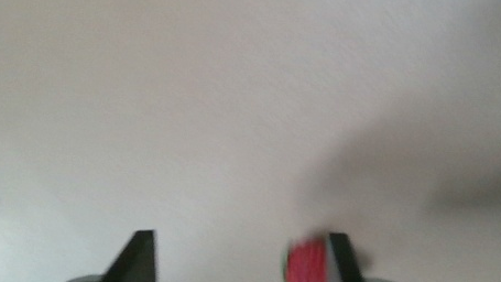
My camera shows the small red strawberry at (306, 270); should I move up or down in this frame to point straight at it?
down
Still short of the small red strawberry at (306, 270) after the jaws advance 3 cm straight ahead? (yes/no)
yes
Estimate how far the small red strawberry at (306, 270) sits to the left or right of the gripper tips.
right: 3.0 cm
